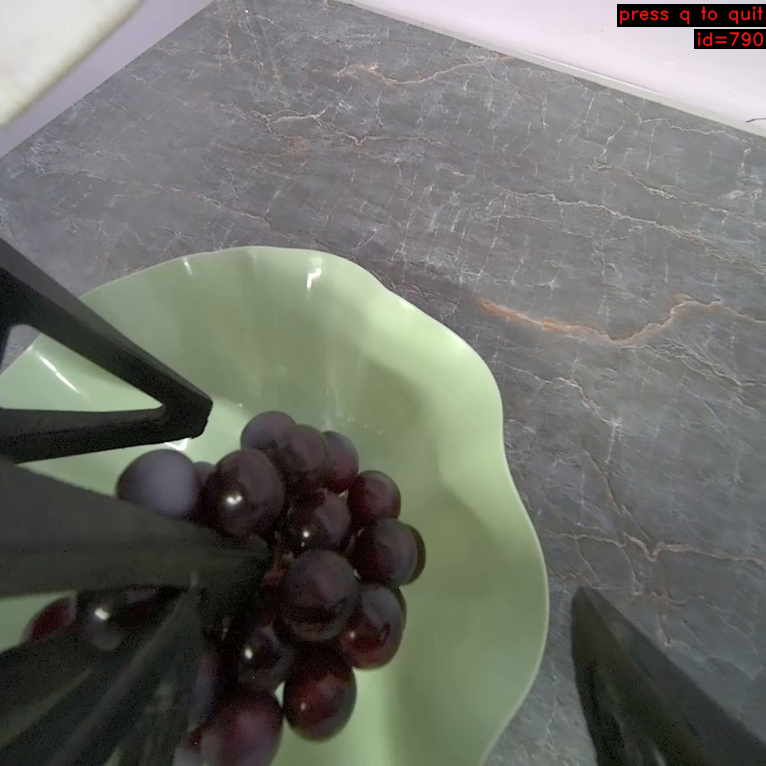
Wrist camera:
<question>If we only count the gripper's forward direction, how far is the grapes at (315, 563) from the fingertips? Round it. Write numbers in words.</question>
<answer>one centimetre</answer>
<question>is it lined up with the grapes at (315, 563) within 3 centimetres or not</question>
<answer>yes</answer>
